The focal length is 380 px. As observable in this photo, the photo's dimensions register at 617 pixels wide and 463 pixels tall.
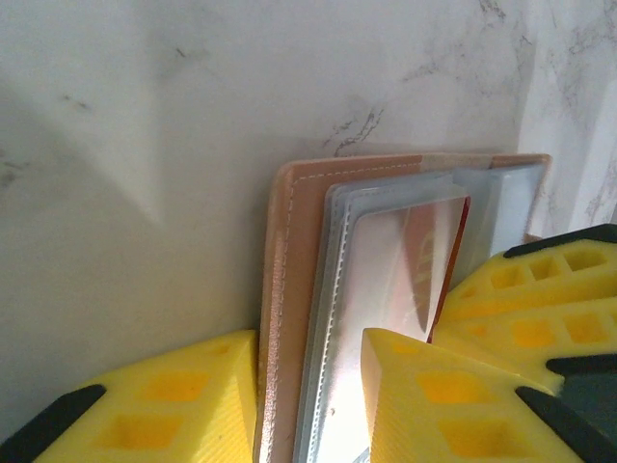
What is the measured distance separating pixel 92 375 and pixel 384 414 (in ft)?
0.18

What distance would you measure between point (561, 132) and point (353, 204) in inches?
7.89

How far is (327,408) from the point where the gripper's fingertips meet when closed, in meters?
0.02

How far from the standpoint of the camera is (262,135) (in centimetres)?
7.6

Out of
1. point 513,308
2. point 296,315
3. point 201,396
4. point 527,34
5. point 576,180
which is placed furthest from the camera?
point 576,180

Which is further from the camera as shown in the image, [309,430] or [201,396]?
[309,430]

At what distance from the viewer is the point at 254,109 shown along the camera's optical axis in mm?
73

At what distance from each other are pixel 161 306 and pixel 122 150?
30 millimetres

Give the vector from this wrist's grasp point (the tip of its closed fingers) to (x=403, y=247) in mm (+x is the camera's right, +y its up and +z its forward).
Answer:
(24, 25, 3)

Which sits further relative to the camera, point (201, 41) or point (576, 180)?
point (576, 180)

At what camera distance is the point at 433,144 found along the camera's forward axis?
0.12 m

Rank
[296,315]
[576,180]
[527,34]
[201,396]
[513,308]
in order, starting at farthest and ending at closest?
[576,180], [527,34], [513,308], [296,315], [201,396]

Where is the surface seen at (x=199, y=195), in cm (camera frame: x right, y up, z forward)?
(-2.0, 0.6, 7.0)

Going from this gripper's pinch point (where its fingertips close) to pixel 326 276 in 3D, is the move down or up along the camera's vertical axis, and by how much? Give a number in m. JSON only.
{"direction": "up", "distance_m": 0.020}

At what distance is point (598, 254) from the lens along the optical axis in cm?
12.1

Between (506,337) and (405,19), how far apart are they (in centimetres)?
9.2

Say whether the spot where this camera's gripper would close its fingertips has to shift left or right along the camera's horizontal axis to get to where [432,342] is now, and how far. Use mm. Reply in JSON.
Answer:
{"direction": "right", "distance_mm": 40}

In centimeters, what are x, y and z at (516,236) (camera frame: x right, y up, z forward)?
(8.8, -0.3, 15.7)

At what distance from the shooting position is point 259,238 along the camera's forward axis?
0.274 feet

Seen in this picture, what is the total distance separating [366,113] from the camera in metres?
0.10

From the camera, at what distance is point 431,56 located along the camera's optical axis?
107 mm

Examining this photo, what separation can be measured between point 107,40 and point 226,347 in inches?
2.32

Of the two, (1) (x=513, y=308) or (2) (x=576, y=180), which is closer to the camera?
(1) (x=513, y=308)

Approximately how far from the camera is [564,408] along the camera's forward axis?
58mm

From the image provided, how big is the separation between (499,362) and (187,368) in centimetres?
8.3

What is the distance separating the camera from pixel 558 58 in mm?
176

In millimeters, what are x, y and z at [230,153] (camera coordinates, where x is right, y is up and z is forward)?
(-15, 15, 72)
